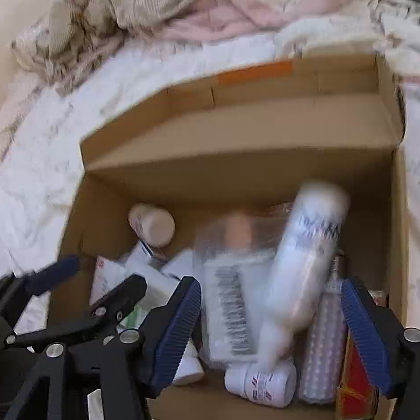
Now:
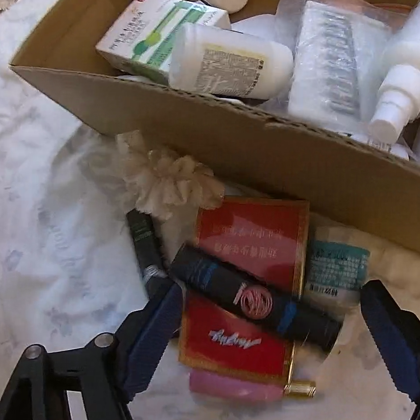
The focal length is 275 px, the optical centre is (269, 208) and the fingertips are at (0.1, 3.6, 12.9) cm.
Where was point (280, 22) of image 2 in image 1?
[196, 264]
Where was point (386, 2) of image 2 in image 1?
[275, 203]
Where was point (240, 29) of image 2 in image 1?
[172, 272]
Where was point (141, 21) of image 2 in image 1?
[109, 289]
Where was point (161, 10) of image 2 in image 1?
[117, 280]
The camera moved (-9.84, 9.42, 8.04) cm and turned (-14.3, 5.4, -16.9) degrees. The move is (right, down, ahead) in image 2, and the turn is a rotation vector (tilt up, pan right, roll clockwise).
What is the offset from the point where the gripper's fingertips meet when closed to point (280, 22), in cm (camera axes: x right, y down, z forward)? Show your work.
In image 1: (196, 264)
Lens distortion: too large to triangulate
Depth by eye ≈ 14.4 cm
Right of the camera ≈ 0.7 cm
Down from the camera ≈ -11.8 cm
From the fingertips = (right, down, depth) − fingertips = (0.7, -11.8, 14.4) − (0.1, 3.6, 12.9) = (0.6, -15.4, 1.5) cm
If I closed now, would that point be between the fingertips? no
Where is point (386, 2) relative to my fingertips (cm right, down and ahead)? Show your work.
In image 1: (275, 203)
Lens distortion: too large to triangulate
Depth by eye ≈ 15.2 cm
Right of the camera ≈ 9.0 cm
Down from the camera ≈ -15.9 cm
From the fingertips = (right, down, depth) − fingertips = (9.0, -15.9, 15.2) − (0.1, 3.6, 12.9) = (8.9, -19.5, 2.3) cm
If I closed now, would that point be between the fingertips? no
